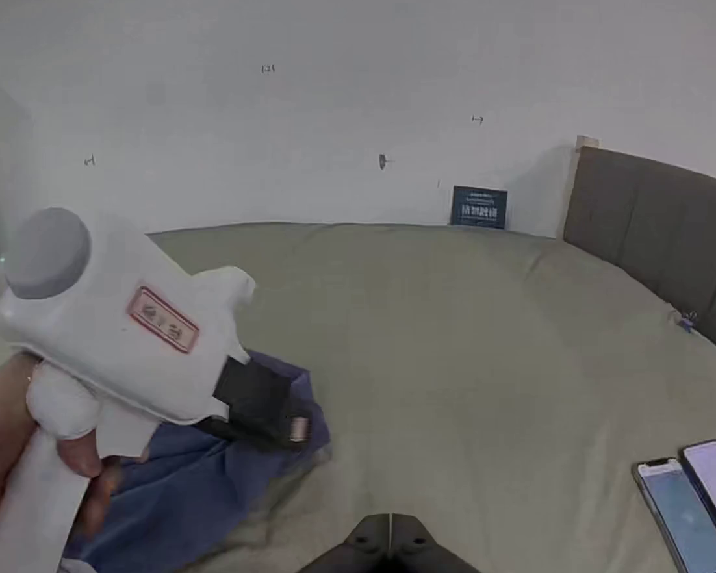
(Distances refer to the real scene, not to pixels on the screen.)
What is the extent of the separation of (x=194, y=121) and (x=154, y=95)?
170mm

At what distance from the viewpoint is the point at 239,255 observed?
79.3cm

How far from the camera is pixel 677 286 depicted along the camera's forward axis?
0.53m

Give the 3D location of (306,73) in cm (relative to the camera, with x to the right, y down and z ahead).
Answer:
(-15.6, -61.3, 95.9)

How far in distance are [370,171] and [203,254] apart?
21.11 inches

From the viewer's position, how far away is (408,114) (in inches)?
39.66

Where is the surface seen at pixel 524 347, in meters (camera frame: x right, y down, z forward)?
(0.224, 0.077, 0.459)

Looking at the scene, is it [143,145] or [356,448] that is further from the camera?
[143,145]

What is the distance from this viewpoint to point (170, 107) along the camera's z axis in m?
0.97

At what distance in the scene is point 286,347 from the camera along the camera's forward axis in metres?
0.46

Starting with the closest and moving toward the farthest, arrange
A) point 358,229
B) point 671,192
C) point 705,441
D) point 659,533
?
point 659,533 → point 705,441 → point 671,192 → point 358,229

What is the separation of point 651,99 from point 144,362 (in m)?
1.52

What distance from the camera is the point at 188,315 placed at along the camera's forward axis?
0.15m

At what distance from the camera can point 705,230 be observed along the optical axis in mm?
470

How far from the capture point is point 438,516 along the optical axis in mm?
243

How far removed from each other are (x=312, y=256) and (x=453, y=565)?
28.83 inches

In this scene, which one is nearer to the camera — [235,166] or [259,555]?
[259,555]

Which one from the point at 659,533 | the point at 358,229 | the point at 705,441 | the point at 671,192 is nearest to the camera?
the point at 659,533

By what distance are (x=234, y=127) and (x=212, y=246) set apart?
15.79 inches

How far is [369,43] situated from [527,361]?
0.95m

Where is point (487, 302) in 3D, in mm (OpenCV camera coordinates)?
(211, 22, 580)

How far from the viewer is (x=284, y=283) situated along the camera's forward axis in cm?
64.0

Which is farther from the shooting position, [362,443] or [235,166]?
[235,166]
